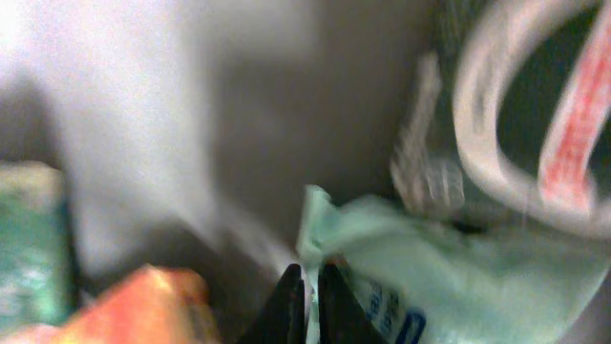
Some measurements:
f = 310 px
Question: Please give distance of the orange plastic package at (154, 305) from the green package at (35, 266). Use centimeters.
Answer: 5 centimetres

